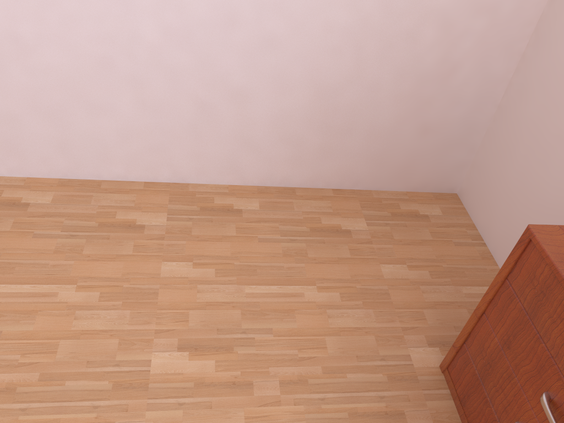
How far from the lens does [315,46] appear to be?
5.70 ft

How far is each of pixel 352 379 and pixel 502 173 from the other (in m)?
1.04

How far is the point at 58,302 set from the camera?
156 centimetres

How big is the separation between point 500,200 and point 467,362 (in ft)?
2.61

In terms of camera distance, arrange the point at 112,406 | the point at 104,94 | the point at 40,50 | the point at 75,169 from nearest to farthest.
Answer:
the point at 112,406 → the point at 40,50 → the point at 104,94 → the point at 75,169

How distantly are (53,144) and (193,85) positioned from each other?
605 millimetres

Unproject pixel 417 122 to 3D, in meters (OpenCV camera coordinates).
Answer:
(0.56, -0.36, 2.00)

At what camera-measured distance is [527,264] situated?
45.9 inches

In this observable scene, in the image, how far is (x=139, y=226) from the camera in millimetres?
1857

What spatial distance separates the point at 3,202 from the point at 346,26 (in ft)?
4.69

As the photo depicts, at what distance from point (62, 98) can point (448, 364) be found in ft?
5.26

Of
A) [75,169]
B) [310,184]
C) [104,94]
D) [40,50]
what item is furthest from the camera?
[310,184]

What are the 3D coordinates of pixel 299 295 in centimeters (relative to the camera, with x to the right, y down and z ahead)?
(6, 29, 170)

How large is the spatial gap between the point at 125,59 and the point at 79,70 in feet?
0.55

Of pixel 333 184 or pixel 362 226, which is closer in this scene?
pixel 362 226

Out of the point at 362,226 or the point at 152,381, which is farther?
the point at 362,226

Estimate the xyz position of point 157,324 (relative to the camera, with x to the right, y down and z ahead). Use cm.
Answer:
(-39, 36, 154)

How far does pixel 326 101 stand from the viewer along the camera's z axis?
189 centimetres

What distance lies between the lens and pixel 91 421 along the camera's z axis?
4.25ft

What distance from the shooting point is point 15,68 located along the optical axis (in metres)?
1.68

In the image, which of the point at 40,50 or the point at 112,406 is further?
the point at 40,50

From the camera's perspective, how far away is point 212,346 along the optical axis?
4.95ft

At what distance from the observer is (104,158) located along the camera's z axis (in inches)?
77.2
